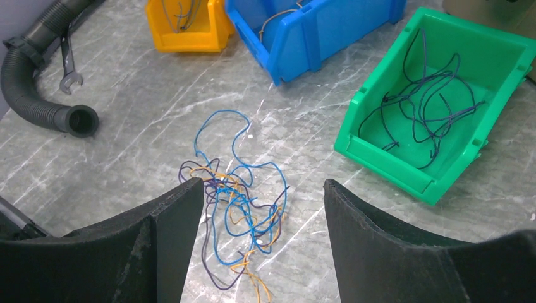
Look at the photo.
Q1. Determine how far the end effector tips are from the blue bin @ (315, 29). Use cm.
A1. 25.1

